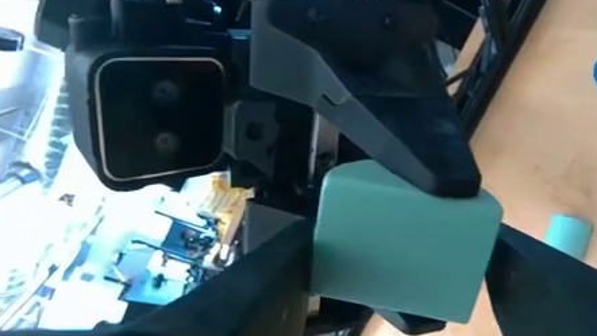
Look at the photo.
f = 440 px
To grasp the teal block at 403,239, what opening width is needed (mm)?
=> 36 mm
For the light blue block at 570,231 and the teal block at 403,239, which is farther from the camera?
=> the light blue block
